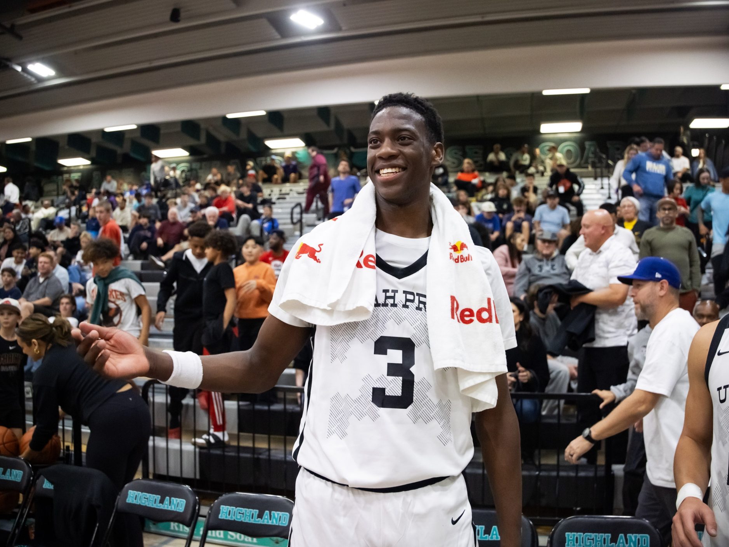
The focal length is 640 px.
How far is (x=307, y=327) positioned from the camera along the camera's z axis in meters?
1.98

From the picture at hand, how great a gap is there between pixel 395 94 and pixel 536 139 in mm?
23537

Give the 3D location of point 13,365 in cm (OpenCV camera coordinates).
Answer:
(-348, 91, 633)

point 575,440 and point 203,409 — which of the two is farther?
point 203,409

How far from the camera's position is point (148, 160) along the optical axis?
91.8ft

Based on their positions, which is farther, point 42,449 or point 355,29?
point 355,29

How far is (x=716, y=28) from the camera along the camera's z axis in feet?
50.3

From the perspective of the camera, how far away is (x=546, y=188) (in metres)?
13.6

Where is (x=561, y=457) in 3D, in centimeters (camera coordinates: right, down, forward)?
(175, 163, 565)

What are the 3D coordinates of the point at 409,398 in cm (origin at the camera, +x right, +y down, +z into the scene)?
(12, 35, 176)

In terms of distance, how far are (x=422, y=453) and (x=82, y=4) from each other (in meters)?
17.4

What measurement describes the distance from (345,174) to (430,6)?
6289 millimetres

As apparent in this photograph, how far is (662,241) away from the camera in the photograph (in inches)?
287

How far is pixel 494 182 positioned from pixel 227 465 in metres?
12.2

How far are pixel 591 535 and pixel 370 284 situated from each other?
2210mm

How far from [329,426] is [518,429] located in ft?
1.99

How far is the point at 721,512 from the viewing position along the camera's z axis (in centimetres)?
214

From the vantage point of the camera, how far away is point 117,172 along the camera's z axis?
95.5 ft

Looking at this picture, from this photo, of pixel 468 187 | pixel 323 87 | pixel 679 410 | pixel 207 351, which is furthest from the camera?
pixel 323 87

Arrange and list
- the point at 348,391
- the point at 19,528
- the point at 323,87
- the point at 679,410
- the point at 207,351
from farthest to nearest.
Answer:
the point at 323,87 > the point at 207,351 > the point at 19,528 > the point at 679,410 > the point at 348,391

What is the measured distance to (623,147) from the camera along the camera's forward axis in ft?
77.2

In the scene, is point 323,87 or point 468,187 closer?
point 468,187

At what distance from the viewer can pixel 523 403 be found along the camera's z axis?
527 centimetres
